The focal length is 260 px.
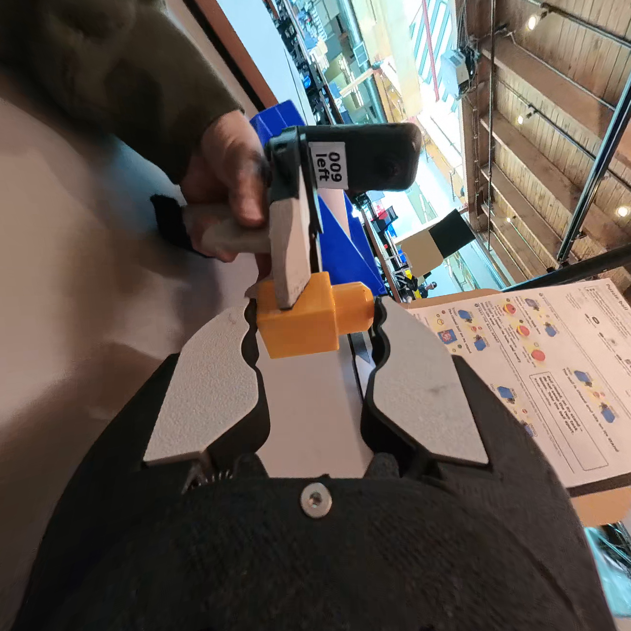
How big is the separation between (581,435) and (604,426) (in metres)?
0.039

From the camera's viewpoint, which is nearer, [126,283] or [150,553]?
[150,553]

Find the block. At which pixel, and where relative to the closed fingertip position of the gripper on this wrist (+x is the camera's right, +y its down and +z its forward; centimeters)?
[300,327], offset (-0.7, 1.4, -1.8)

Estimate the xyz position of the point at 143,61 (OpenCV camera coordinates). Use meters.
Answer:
(-0.105, -0.154, 0.161)

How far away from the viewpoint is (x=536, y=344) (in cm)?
42.4

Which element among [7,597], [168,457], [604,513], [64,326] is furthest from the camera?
[604,513]

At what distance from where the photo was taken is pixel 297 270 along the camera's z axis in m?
0.126

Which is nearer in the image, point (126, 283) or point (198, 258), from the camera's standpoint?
point (126, 283)

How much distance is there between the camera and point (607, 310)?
469mm

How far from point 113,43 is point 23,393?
7.63 inches

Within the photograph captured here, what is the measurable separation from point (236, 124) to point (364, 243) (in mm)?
422

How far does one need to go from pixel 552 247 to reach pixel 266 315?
6.513 meters

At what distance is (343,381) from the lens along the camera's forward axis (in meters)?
0.424

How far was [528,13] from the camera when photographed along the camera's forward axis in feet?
11.250

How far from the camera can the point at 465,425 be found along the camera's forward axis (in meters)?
0.068

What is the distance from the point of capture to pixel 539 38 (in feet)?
11.294

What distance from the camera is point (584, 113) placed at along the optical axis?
3.063 m

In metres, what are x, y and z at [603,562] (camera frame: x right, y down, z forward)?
(4.669, 3.998, 4.286)
